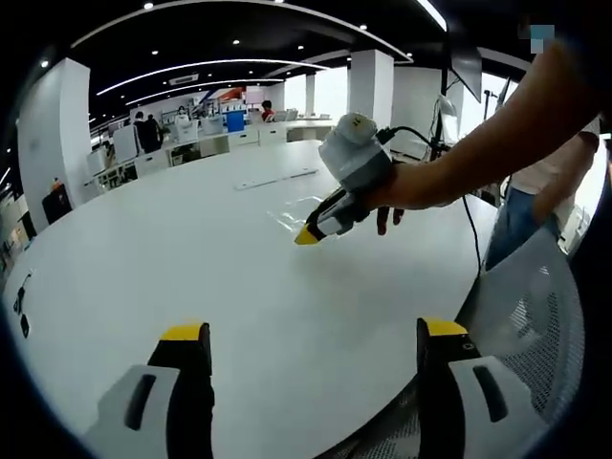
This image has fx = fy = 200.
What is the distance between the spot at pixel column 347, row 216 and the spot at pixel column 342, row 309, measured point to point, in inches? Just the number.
4.6
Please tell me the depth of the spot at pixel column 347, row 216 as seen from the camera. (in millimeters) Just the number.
241
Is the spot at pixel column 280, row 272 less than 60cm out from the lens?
Yes
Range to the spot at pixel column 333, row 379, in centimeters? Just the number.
16.5
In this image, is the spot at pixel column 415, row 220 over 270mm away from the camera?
Yes
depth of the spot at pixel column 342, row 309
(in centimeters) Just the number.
24.2
